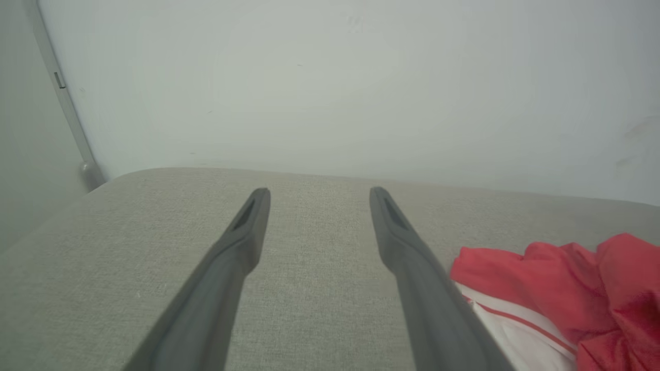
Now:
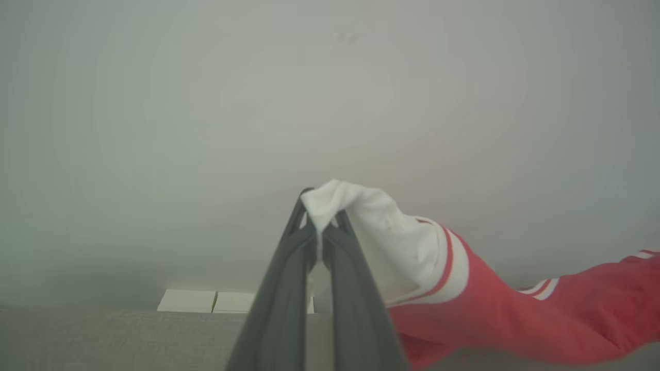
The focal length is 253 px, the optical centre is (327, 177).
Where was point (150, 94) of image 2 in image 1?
[237, 60]
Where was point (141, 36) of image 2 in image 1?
[233, 27]
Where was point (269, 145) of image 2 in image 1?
[303, 84]
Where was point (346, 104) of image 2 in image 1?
[344, 54]
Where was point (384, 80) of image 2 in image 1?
[364, 37]
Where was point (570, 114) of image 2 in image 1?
[486, 44]
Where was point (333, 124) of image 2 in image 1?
[338, 67]
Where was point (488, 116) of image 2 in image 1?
[431, 52]
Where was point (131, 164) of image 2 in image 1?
[225, 105]
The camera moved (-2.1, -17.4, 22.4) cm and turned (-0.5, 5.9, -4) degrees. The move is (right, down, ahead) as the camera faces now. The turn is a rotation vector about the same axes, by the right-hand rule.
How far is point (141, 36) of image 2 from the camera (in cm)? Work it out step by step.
Match in image 1: (233, 27)
Lens distortion: too large to triangulate
Depth ≈ 25.9 cm
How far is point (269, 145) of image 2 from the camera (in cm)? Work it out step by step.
Match in image 1: (303, 84)
Lens distortion: small
Corrected for the turn = (303, 84) rotated by (0.5, -5.9, 4) degrees = (283, 78)
Shift in y = 78 - 145 = -67 px
Pixels from centre = 78 - 177 = -99 px
Depth = (focal length * move down - pixels from centre * move ahead) / shift = (253 * (-17.4) - (-99) * 22.4) / (-67) = (-4402.2 - (-2217.6)) / (-67) = -2184.6 / (-67) = 32.6 cm
